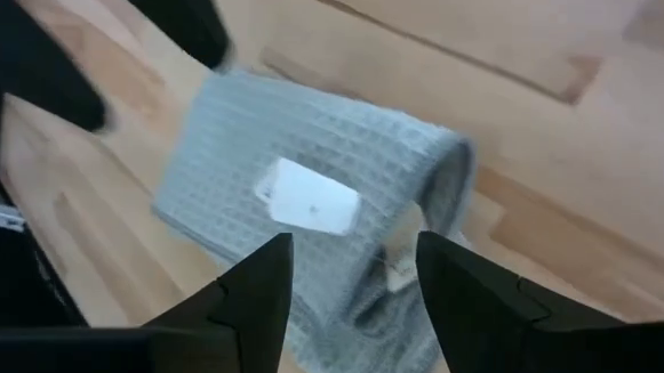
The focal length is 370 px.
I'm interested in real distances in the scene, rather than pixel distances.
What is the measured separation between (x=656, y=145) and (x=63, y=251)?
498mm

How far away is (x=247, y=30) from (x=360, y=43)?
0.08 meters

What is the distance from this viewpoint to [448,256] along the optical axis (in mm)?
87

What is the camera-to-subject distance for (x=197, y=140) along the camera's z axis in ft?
0.68

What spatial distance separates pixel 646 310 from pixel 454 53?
116 mm

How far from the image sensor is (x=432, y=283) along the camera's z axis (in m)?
0.10

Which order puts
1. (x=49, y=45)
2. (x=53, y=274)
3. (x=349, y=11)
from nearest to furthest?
(x=49, y=45) < (x=349, y=11) < (x=53, y=274)

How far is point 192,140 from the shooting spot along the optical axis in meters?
0.21

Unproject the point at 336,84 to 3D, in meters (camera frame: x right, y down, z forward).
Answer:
(0.002, -0.051, 0.188)

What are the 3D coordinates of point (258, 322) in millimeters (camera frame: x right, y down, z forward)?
(-14, 26, 69)

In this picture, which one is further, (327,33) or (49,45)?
(327,33)

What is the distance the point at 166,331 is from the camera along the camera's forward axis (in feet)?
0.12

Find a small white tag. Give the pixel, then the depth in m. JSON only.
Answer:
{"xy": [308, 200], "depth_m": 0.147}

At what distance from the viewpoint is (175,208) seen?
208 mm

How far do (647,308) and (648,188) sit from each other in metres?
0.04

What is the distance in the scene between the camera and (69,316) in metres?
0.41

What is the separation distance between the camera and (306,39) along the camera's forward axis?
197 millimetres

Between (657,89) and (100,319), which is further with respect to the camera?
(100,319)
